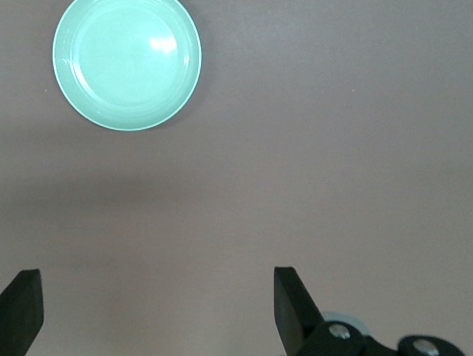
- Forward distance along the gripper's axis, fingertips to the mint green plate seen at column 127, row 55? A rough figure will do.
- It's 16 in.
- Find how much the mint green plate is above or below the end effector axis, per the wrist camera. A rough figure will do.
- Offset is 5 in up.
- Check: the mint green plate lies to the left of the end effector?
- yes
